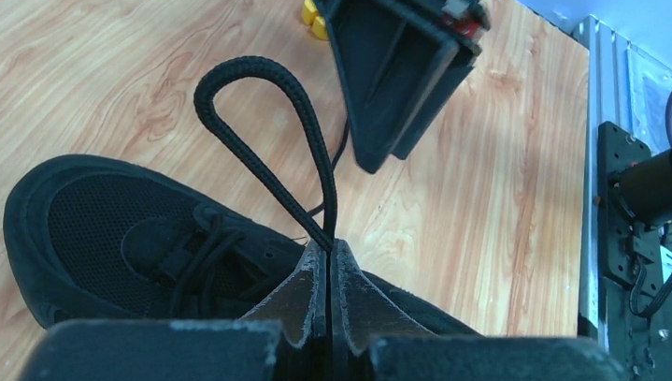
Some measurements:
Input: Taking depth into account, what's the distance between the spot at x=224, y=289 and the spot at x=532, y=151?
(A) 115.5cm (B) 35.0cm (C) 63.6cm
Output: B
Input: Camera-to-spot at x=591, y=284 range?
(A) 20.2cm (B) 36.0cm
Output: B
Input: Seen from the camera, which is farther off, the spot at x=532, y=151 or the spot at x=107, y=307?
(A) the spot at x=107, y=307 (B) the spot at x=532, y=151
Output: B
